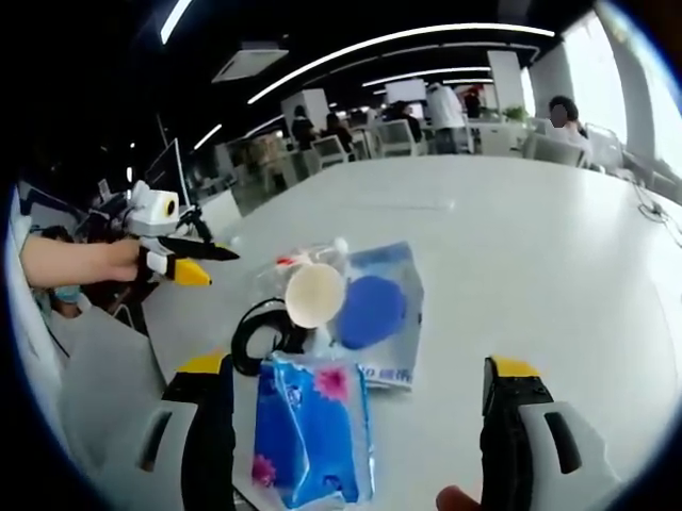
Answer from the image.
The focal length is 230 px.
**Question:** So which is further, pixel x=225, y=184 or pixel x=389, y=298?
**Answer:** pixel x=225, y=184

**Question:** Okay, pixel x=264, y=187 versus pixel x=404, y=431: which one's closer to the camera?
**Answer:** pixel x=404, y=431

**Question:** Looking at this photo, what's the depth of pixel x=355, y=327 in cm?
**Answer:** 25.1 cm

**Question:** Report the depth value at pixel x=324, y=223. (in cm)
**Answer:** 54.2 cm

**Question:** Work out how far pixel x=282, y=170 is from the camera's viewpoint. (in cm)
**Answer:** 444.4 cm

